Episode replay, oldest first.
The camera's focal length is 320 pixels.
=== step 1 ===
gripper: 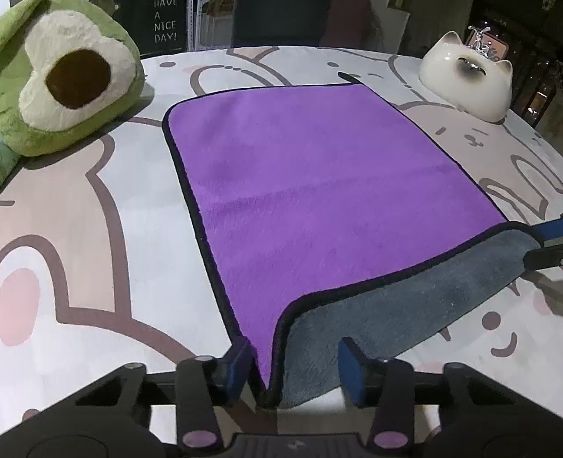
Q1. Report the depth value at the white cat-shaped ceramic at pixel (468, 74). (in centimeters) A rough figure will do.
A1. About 43 centimeters

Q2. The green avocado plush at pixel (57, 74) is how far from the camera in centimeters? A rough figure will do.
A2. About 23 centimeters

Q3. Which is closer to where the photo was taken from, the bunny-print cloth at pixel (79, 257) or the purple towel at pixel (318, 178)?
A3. The bunny-print cloth

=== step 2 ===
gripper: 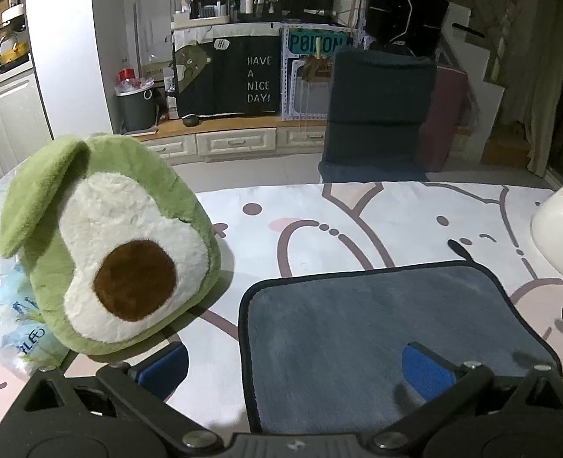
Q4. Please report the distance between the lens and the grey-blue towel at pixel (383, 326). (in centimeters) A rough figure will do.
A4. About 28 centimeters

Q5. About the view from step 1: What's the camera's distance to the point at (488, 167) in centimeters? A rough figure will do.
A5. About 36 centimeters

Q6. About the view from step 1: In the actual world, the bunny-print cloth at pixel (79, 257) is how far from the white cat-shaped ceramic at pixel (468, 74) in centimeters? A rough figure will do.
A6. About 58 centimeters

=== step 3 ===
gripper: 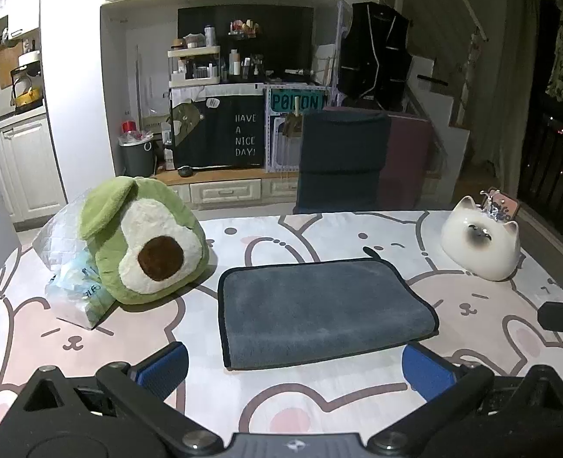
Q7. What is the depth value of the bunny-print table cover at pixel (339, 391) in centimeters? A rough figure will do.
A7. About 35 centimeters

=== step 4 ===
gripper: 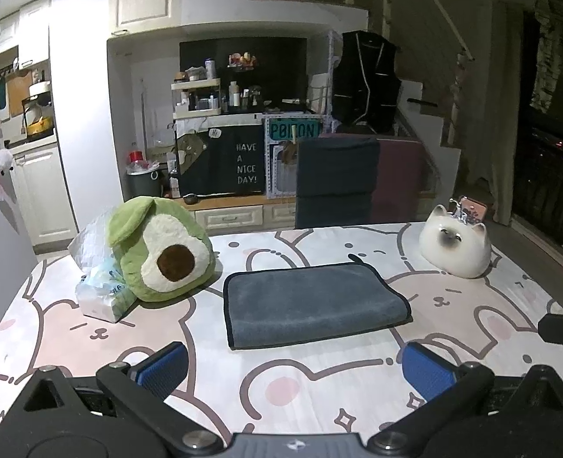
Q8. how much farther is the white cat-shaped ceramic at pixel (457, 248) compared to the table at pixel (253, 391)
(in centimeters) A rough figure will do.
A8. About 22 centimeters

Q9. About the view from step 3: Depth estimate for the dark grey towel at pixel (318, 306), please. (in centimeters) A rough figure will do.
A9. About 45 centimeters

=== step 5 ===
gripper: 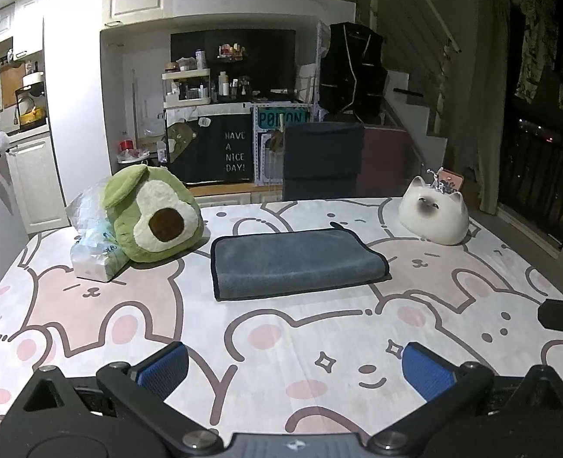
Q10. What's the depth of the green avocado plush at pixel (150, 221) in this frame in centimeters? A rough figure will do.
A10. About 56 centimeters

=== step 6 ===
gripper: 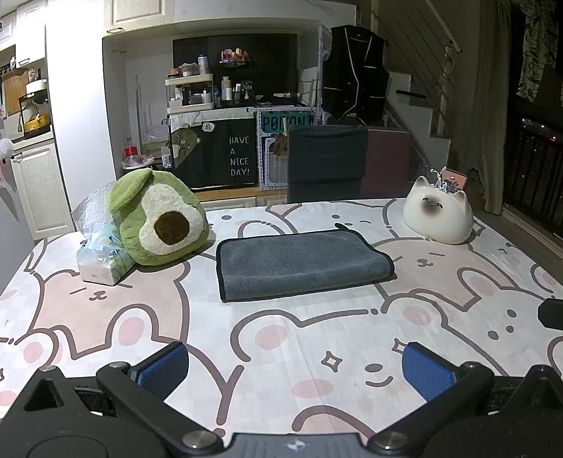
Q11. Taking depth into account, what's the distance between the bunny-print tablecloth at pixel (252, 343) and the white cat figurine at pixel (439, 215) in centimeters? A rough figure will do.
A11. About 49 centimeters

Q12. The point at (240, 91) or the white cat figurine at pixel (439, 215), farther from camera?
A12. The point at (240, 91)

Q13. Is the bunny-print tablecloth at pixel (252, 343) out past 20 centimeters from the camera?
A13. Yes

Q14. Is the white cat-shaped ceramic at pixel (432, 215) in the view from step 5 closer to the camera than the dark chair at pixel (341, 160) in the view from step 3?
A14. Yes

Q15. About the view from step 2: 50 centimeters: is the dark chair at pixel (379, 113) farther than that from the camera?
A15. Yes

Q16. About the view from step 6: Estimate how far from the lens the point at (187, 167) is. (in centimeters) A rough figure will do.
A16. About 228 centimeters

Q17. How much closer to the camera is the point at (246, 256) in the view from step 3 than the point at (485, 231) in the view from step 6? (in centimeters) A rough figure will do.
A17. 16 centimeters

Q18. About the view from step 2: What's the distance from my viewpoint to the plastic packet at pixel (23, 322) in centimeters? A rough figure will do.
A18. About 20 centimeters

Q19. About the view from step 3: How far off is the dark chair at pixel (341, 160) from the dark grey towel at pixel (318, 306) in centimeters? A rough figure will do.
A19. About 95 centimeters

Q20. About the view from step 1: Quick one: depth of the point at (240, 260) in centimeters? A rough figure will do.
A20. About 21 centimeters

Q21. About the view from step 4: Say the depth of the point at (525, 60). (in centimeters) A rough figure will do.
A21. About 209 centimeters

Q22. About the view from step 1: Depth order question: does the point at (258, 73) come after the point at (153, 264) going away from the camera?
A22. Yes

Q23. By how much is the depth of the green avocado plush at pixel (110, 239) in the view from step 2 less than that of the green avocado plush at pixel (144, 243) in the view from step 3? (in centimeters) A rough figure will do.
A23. 21 centimeters

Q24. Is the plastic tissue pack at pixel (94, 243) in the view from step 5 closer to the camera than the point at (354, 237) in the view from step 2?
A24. No

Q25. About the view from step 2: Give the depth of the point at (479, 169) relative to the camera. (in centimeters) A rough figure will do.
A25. About 217 centimeters

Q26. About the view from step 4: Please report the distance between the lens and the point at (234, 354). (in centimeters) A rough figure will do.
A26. About 45 centimeters

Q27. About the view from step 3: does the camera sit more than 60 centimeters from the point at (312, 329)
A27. No

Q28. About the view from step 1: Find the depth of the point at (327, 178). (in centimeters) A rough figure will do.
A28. About 27 centimeters

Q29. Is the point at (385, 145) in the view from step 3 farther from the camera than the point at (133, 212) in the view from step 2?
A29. Yes

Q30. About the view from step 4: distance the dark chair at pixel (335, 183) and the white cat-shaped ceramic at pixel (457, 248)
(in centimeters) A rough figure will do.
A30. About 85 centimeters

